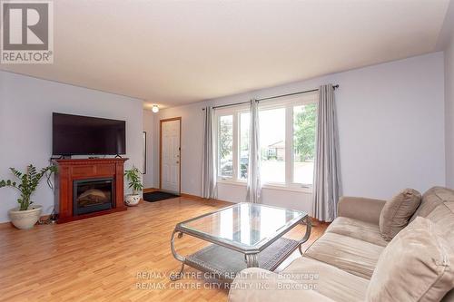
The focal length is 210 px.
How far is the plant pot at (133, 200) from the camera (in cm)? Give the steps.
Edge pixels: (124, 198), (141, 198)
Physical size: about 35.5 cm
Size in the image = 141 - 124 = 17 px
Depth = focal length * physical size / size in the image = 210 * 35.5 / 17 = 438.5 cm
